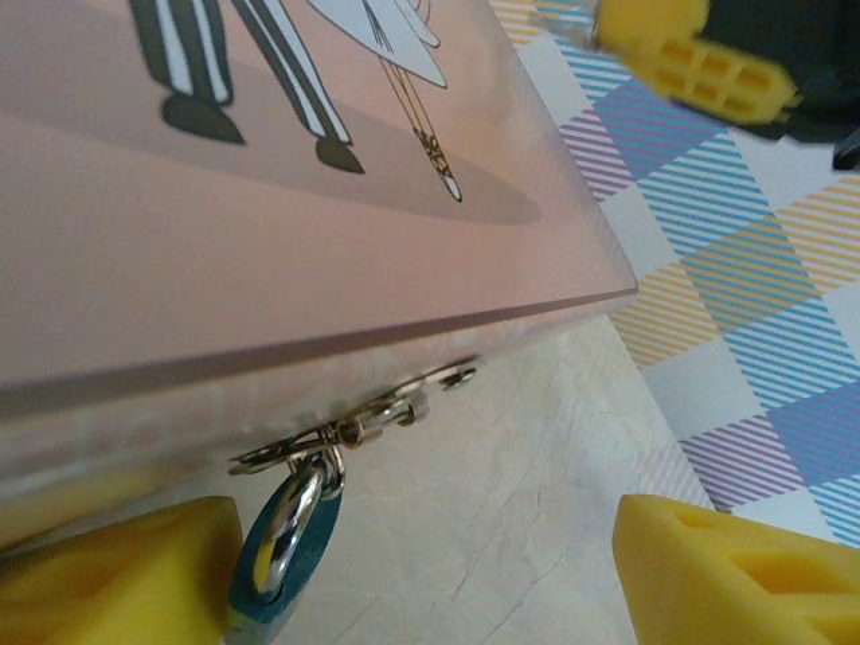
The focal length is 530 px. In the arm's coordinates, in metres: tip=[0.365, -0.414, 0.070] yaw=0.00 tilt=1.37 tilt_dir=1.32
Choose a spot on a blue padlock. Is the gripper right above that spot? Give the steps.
Blue padlock: pixel (280, 585)
Where the gripper would land: (256, 587)
Offset right in the picture ~ -0.023 m, ignoring height (the point only appears right of the landing spot because of the viewpoint)
Offset up in the picture ~ -0.015 m
Picture right, in the arm's axes = (cos(yaw), sin(yaw)) = (cos(0.00), sin(0.00)) = (1.000, 0.000)
Picture up, in the arm's axes = (-sin(yaw), cos(yaw)) = (0.000, 1.000)
Move = offset right * picture right + offset up * picture up = -0.023 * (1.000, 0.000) + (-0.015) * (0.000, 1.000) = (-0.023, -0.015) m
Target = tip + move = (0.365, -0.414) + (-0.023, -0.015) = (0.342, -0.429) m
Length of the move = sqrt((-0.023)**2 + (-0.015)**2) = 0.027 m
Lined up (within 0.02 m)? 0.027 >= 0.02, so no
